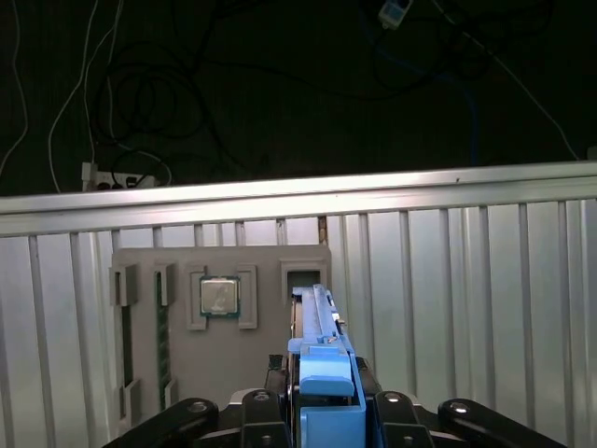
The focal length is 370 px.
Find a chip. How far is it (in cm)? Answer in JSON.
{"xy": [219, 297], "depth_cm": 33.7}
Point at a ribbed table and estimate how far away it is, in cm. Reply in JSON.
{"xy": [467, 299], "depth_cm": 36.4}
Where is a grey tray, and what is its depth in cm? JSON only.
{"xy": [252, 364], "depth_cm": 35.2}
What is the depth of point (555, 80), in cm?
119.3
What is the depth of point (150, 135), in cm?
118.0
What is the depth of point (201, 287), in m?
0.34
